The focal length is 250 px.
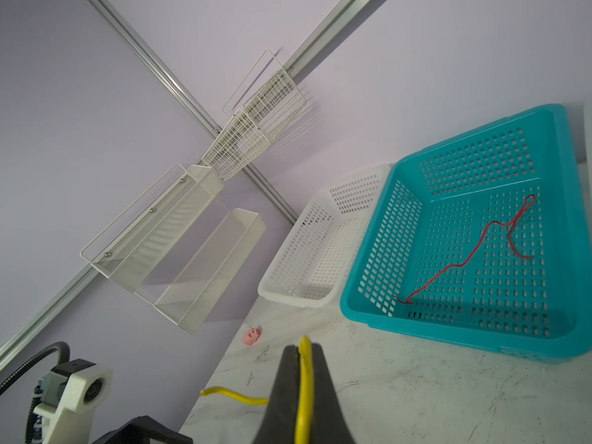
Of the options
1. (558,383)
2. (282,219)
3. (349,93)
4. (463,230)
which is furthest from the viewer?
(282,219)

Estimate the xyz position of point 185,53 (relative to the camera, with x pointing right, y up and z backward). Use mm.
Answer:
(-295, 423, -660)

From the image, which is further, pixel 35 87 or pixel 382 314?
pixel 35 87

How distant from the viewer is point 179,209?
1.962 ft

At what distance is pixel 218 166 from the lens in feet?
2.12

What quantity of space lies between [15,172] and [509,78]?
3.161 ft

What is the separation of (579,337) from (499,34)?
36.9cm

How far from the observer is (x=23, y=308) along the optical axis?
54.1 cm

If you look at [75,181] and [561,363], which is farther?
[75,181]

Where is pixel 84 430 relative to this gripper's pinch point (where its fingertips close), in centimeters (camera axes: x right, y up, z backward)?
(-21.0, -14.6, -16.1)

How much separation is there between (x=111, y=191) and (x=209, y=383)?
1.757ft

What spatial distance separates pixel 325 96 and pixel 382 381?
1.694ft

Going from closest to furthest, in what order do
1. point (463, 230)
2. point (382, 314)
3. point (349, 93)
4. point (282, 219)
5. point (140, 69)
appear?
point (382, 314)
point (463, 230)
point (349, 93)
point (140, 69)
point (282, 219)

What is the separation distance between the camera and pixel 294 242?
671mm

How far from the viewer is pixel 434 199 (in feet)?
1.72

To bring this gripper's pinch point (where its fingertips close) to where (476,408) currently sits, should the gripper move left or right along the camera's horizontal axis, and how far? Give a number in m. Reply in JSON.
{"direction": "right", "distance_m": 0.202}

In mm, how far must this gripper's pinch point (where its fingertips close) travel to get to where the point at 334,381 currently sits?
394

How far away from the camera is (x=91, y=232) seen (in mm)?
621

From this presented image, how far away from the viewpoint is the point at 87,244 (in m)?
0.61

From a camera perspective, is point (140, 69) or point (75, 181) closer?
point (75, 181)

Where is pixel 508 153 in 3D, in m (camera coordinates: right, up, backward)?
(0.355, 0.108, -0.407)

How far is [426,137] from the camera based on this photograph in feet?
1.62

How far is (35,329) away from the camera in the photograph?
533 mm

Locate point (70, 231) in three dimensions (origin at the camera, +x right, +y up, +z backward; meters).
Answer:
(-0.531, -0.021, -0.598)

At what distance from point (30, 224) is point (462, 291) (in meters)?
0.86

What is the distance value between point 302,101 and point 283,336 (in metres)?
0.50

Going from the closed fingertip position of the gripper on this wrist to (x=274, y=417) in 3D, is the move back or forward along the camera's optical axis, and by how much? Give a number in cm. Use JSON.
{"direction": "back", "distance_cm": 3.4}
